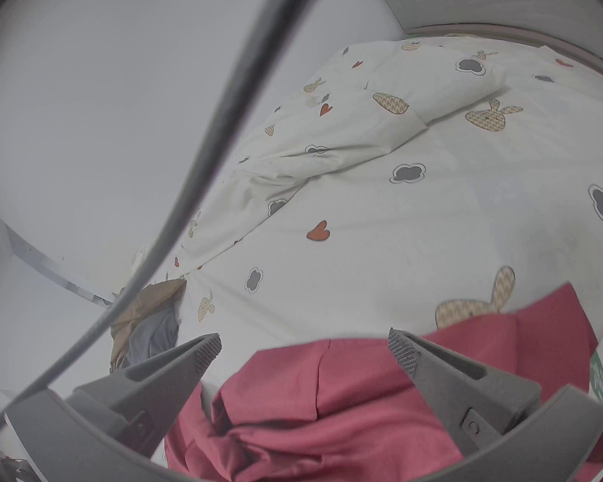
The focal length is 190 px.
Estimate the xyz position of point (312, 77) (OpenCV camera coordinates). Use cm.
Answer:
(3.8, -63.1, 59.4)

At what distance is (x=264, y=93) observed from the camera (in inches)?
24.26

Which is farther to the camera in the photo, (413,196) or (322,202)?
(322,202)

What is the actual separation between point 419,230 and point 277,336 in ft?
0.665

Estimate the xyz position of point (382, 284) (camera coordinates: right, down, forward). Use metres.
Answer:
(0.078, 0.041, 0.170)

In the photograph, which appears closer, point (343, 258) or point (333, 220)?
point (343, 258)

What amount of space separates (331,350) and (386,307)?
6.2 centimetres

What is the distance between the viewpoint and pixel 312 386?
0.117 metres

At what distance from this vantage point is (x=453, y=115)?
0.642 ft

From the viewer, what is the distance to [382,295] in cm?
16.5

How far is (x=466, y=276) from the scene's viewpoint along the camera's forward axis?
12.3 centimetres

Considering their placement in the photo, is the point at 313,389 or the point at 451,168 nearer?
the point at 313,389

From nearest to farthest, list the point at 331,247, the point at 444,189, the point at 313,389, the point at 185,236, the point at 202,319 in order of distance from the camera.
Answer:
the point at 313,389 < the point at 444,189 < the point at 331,247 < the point at 202,319 < the point at 185,236

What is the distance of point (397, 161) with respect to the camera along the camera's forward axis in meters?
0.229

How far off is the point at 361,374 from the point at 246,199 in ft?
1.198

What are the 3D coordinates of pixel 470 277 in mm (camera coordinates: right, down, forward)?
(138, 29, 120)

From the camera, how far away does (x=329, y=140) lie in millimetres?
272

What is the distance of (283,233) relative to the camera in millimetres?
319

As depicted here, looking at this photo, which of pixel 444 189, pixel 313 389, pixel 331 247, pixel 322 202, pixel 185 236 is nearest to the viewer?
pixel 313 389

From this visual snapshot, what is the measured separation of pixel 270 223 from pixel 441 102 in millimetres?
348

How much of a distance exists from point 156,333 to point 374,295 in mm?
538

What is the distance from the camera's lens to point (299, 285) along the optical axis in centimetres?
23.8

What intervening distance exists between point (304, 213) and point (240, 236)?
0.621ft
